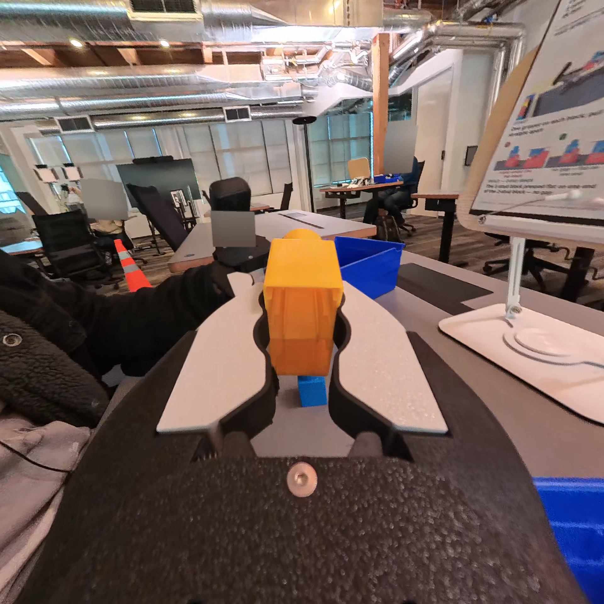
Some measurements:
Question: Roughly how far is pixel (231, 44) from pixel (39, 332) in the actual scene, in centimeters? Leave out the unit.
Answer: 542.2

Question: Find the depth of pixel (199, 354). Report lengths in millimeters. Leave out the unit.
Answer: 83

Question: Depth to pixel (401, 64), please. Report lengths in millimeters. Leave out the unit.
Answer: 4069

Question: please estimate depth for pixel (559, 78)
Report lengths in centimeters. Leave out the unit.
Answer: 29.9

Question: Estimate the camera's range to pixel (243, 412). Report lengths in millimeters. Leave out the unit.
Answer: 67

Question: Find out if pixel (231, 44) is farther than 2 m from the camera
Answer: Yes

